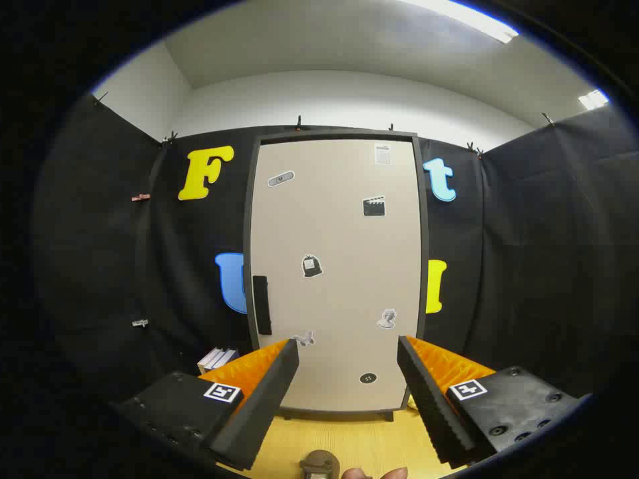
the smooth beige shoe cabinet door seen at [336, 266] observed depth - 42.6 cm
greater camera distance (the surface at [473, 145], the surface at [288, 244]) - the surface at [473, 145]
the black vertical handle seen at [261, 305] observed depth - 44.3 cm
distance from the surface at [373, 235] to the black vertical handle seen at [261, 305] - 29.2 cm
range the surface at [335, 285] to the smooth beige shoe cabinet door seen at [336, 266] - 4.3 cm
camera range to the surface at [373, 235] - 42.0 cm
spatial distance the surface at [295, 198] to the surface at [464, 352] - 127.2 cm
